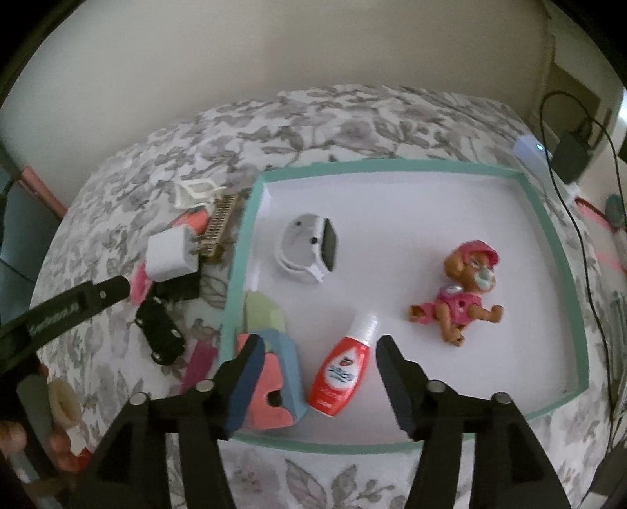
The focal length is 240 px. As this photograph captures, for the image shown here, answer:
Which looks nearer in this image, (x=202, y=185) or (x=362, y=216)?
(x=362, y=216)

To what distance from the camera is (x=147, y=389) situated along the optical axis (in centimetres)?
17.7

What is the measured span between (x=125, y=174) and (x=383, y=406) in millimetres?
642

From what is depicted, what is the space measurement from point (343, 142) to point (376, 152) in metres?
0.04

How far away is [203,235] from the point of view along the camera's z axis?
225 millimetres

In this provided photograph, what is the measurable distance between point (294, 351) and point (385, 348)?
7.3 cm

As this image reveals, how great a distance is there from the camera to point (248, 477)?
0.13 metres

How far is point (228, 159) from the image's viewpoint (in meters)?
0.30

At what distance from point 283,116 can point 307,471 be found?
1.473 feet

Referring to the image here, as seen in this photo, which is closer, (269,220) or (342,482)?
(342,482)

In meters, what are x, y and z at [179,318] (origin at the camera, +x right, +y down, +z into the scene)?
(-0.134, 0.041, 0.204)

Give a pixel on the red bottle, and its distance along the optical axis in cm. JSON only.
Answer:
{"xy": [340, 378], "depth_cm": 14.0}

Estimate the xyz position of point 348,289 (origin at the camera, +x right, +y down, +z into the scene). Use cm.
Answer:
(2.4, 1.0, 18.5)

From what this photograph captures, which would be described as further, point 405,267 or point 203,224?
point 203,224

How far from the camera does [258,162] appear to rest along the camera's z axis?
10.95 inches

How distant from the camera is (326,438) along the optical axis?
142 millimetres

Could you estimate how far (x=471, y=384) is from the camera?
0.14 m

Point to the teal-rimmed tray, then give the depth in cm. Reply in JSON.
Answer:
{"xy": [251, 235], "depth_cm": 20.5}

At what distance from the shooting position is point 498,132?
0.25 meters
